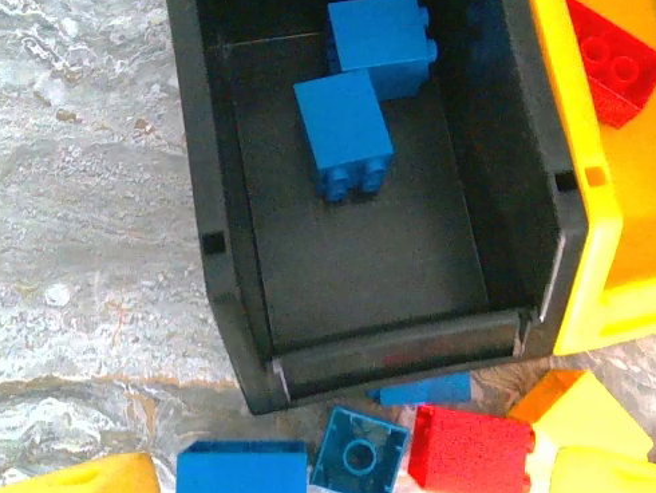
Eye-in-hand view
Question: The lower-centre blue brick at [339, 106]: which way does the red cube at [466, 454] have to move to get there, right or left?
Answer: left

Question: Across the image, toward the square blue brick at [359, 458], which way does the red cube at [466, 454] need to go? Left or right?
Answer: left

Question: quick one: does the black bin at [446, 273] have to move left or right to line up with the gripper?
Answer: left

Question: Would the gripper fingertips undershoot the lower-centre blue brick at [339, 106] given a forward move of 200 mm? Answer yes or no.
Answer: No.

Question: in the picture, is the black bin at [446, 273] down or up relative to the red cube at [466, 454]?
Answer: up

